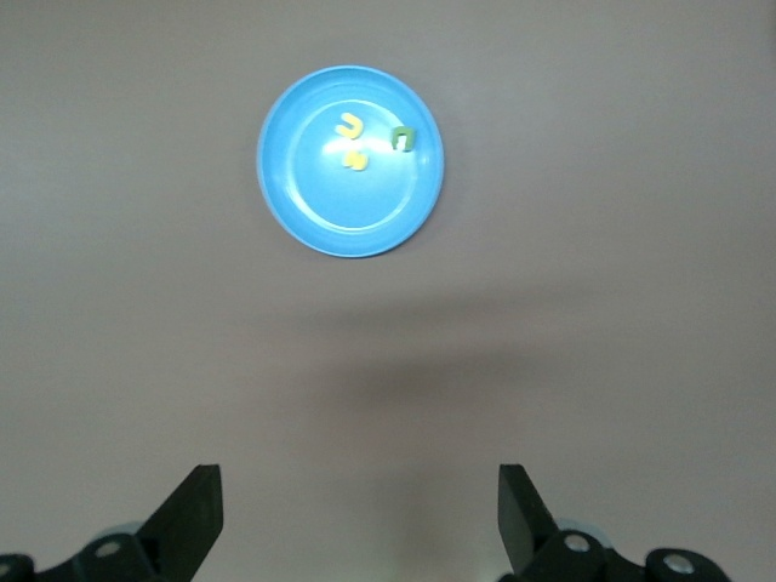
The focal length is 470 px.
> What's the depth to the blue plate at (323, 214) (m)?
Somewhere near 0.527 metres.
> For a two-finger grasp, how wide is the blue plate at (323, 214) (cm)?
I'd say 19.8 centimetres.
